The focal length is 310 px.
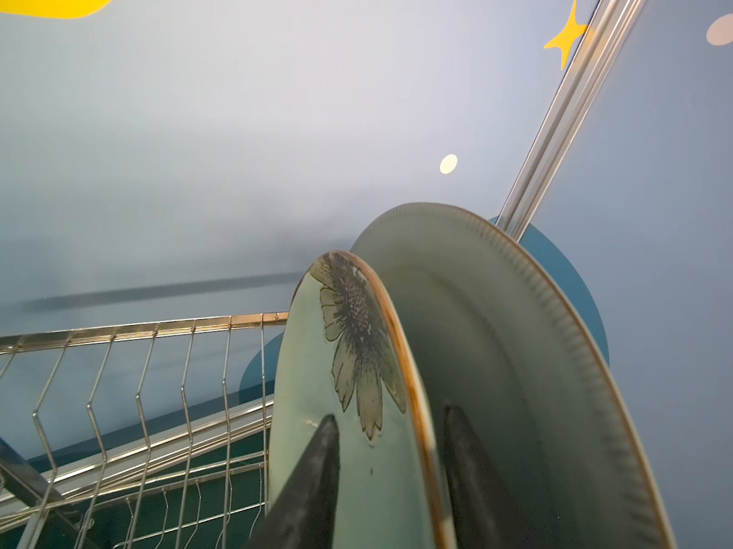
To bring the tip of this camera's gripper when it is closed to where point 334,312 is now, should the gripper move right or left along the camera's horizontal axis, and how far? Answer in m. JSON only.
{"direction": "left", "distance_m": 0.020}

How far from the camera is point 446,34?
27.4 cm

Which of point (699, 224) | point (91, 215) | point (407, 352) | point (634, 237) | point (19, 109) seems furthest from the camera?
point (634, 237)

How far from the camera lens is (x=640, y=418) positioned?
1.318 ft

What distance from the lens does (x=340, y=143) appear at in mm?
299

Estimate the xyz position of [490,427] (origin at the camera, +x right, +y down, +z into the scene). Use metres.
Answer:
(0.041, 0.047, 0.104)

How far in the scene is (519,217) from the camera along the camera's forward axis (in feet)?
1.59

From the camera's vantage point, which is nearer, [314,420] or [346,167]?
[314,420]

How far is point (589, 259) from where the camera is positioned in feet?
1.37

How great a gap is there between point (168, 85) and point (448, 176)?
0.992 ft

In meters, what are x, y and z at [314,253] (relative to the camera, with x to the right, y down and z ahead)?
(-0.061, -0.025, 0.375)

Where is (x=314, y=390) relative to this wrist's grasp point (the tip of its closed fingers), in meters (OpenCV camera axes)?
(-0.036, 0.022, 0.098)

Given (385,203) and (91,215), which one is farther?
(385,203)

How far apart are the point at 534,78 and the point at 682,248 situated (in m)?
0.25

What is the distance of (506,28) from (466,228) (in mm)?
306

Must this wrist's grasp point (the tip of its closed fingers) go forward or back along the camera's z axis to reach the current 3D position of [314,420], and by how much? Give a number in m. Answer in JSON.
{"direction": "forward", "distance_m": 0.098}

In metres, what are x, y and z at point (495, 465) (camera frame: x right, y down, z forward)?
(0.041, 0.056, 0.100)

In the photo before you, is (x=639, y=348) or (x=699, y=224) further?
(x=639, y=348)

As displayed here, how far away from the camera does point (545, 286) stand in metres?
0.09

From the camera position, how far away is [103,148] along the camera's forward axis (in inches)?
8.87

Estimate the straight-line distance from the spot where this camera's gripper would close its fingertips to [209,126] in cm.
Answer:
24.6

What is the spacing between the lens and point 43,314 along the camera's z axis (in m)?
0.29

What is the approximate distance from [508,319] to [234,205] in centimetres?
27.0

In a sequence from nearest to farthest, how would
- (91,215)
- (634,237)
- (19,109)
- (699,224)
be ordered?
(19,109), (91,215), (699,224), (634,237)

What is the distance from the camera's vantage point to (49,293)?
277 mm

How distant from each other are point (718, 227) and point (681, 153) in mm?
82

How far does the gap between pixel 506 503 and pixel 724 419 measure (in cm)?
45.9
